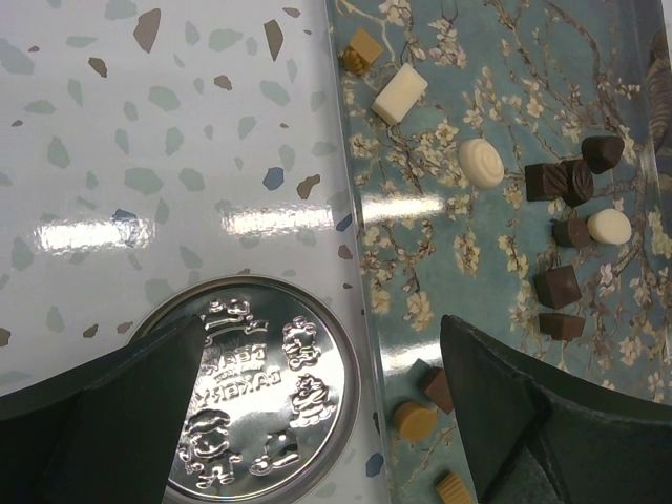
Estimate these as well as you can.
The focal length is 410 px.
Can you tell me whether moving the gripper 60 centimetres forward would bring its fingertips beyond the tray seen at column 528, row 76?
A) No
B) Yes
B)

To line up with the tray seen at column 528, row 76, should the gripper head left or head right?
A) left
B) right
B)

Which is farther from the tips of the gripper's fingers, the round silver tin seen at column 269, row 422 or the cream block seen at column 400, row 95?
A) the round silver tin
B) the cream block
B)

